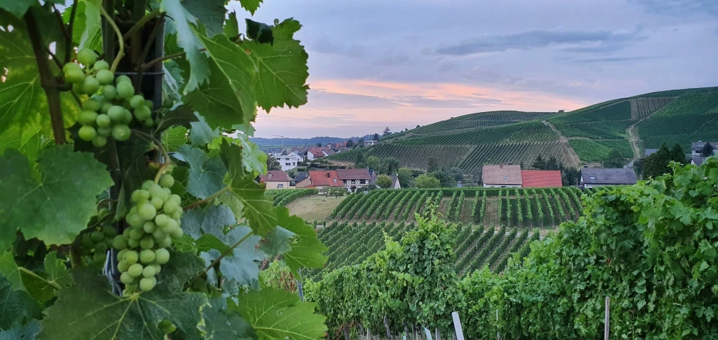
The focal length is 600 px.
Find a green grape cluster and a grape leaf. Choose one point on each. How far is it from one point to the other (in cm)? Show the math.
Green grape cluster: at (149, 234), depth: about 72.4 cm
Grape leaf: at (225, 85), depth: about 73.1 cm
Difference in the image plane: about 20.3 cm
Depth difference = 73.1 - 72.4 = 0.7 cm
Distance = sqrt(difference in the image plane^2 + depth difference^2) = sqrt(20.3^2 + 0.7^2) = 20.3 cm
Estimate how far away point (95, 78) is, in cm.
72.0
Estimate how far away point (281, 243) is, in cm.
74.9
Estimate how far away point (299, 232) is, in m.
0.767
